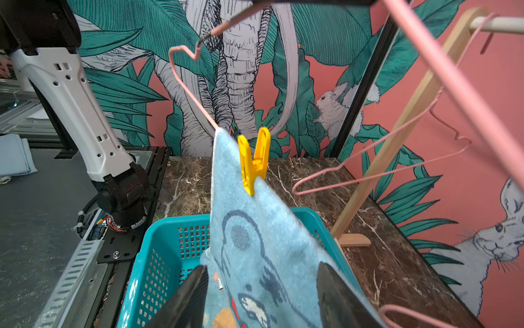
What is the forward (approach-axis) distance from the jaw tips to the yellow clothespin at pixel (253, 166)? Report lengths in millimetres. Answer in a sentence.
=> Along the gripper's pointing direction, the yellow clothespin at pixel (253, 166) lies ahead of the fingertips by 66 mm.
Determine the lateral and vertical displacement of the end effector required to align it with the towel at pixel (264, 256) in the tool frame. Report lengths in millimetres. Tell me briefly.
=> Shift 3 mm to the right and 44 mm down.
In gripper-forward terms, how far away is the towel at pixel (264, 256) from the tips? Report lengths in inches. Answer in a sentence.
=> The approach-axis offset between the TCP and the towel at pixel (264, 256) is 1.8 in.
